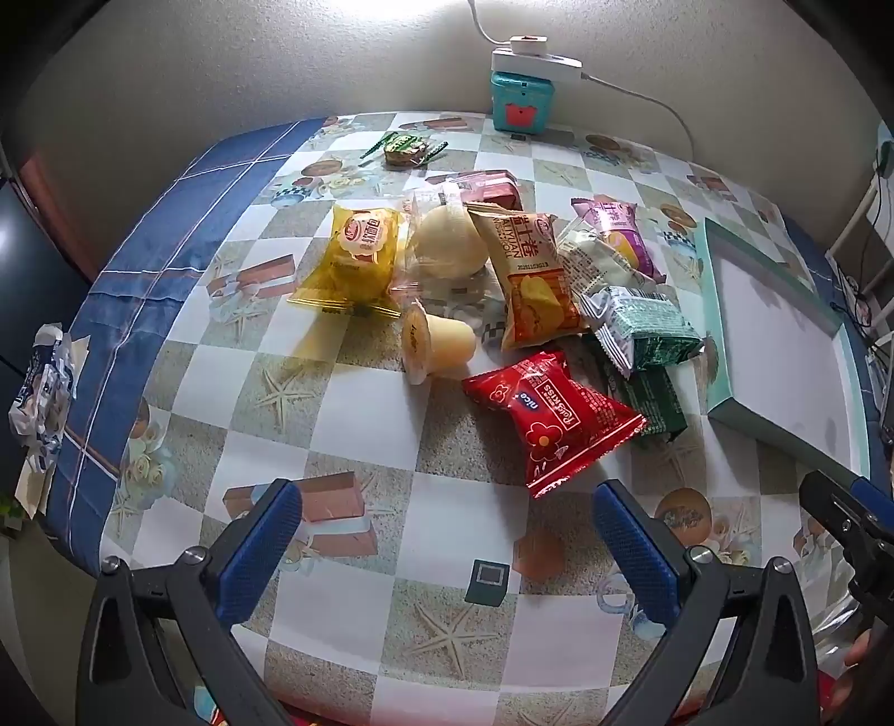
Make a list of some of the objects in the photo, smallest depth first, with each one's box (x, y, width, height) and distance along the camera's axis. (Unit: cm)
1. red snack package: [462, 350, 185, 148], 15.7 cm
2. dark green snack package: [582, 332, 105, 109], 18.2 cm
3. yellow snack package: [466, 202, 120, 148], 20.3 cm
4. yellow snack package: [289, 204, 111, 113], 21.0 cm
5. purple snack package: [571, 195, 95, 88], 23.4 cm
6. red snack package: [426, 170, 96, 41], 26.2 cm
7. green wrapped candy: [360, 131, 88, 36], 31.3 cm
8. teal plastic box: [491, 72, 63, 62], 32.8 cm

